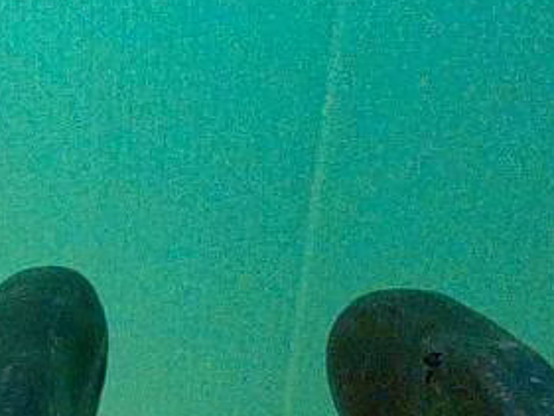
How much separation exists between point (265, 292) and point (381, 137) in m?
0.04

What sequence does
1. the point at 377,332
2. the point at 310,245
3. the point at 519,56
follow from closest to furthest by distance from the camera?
the point at 377,332 < the point at 519,56 < the point at 310,245

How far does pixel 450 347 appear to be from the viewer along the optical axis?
77mm

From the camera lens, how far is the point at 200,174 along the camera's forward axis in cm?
15.7

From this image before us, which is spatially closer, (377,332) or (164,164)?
(377,332)

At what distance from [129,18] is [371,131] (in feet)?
0.18

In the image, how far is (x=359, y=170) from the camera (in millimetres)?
142

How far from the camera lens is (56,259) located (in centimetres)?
18.0

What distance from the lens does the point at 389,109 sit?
0.450 ft

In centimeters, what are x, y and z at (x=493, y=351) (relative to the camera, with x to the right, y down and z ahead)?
(2.0, 1.3, 7.6)

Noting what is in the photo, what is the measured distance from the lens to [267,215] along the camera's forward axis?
152mm

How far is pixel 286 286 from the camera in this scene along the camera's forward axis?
0.15m

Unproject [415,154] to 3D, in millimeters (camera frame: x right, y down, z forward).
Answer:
(23, -9, 137)

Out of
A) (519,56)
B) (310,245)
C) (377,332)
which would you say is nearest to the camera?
(377,332)

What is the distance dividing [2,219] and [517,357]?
14.2 centimetres

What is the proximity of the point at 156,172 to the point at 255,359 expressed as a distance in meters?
0.04

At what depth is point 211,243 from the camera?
6.26 inches

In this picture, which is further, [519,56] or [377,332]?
[519,56]

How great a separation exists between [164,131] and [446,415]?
9.9cm

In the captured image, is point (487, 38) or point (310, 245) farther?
point (310, 245)

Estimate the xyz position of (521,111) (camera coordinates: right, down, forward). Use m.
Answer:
(0.037, -0.015, 0.128)

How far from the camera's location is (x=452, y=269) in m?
0.14
